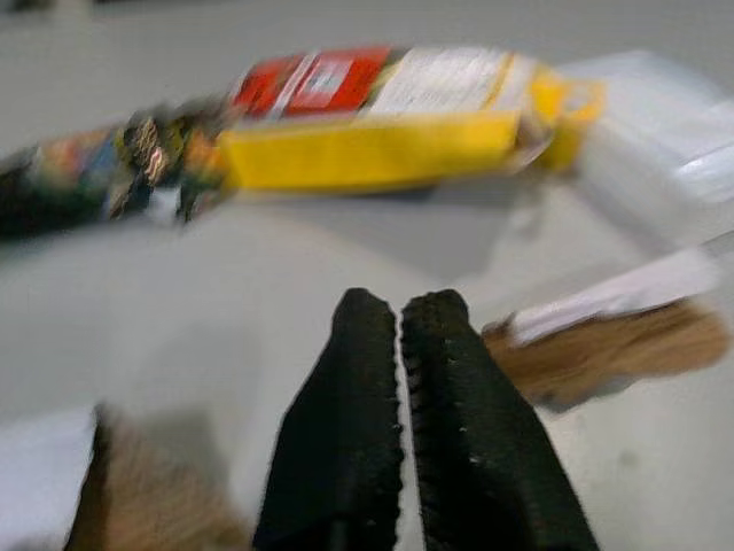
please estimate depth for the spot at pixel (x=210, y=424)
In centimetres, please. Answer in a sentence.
Relative to the camera, the spot at pixel (x=210, y=424) sits at a depth of 16.8 cm.
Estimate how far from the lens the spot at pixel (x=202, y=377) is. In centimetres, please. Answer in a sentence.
The image puts the spot at pixel (x=202, y=377) at a depth of 18.1 cm.
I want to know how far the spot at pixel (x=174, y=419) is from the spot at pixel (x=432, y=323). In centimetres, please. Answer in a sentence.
The straight-line distance between the spot at pixel (x=174, y=419) and the spot at pixel (x=432, y=323) is 12.7 cm.
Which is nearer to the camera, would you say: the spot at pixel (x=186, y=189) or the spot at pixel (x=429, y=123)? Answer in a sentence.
Measured from the camera, the closer of the spot at pixel (x=186, y=189) and the spot at pixel (x=429, y=123) is the spot at pixel (x=429, y=123).
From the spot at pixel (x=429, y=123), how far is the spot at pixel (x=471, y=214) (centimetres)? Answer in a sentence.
The distance from the spot at pixel (x=429, y=123) to the spot at pixel (x=471, y=214) is 6.6 cm.
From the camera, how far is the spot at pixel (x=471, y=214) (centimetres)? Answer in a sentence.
The estimated depth of the spot at pixel (x=471, y=214) from the camera is 24.9 cm.
